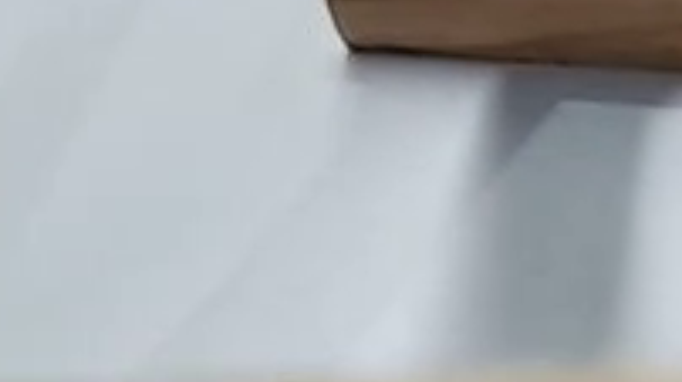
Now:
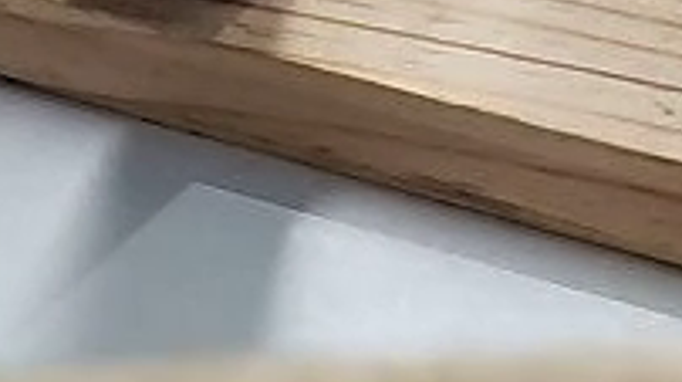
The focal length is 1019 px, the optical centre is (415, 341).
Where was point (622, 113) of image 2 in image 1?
out of view
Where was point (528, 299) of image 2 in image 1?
out of view
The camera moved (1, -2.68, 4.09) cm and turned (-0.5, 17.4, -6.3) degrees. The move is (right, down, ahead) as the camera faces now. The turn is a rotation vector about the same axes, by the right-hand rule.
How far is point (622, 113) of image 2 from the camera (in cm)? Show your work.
In image 1: out of view, so can't triangulate
Depth ≈ 16.9 cm
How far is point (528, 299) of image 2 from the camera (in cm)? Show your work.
In image 1: out of view, so can't triangulate
Depth ≈ 18.0 cm
